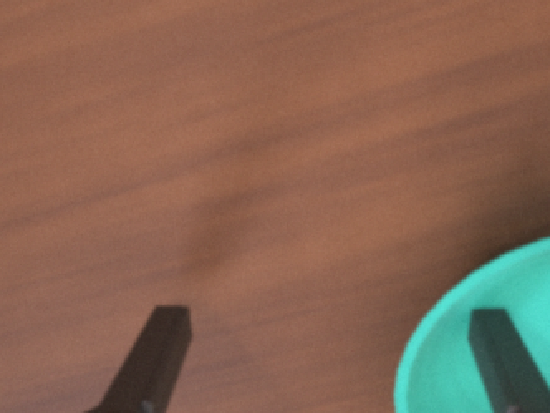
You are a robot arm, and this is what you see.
how far is pixel [303, 306] from pixel [83, 75] in real life
Give it in meters. Digits only. -> 0.086
Next: depth of pixel [303, 306] minus depth of pixel [332, 143]. Give it in meters. Digits only. -> 0.024
What's the z-distance of pixel [35, 155] from the camera? Give it in meters. Digits only. -> 0.144
What distance is there between pixel [332, 143] and pixel [35, 155]? Give it in meters. Digits only. -> 0.077
If you stretched a string from pixel [360, 198] straight to pixel [68, 98], how long would it be? Give it in meters. Digits only. -> 0.078
the depth at pixel [68, 98]? Give it in meters. Digits only. -> 0.136
Pixel [514, 53] is less than 0.09 metres from camera, true? -> nope
Camera distance of pixel [83, 75]? Give it in meters. Digits only. -> 0.133
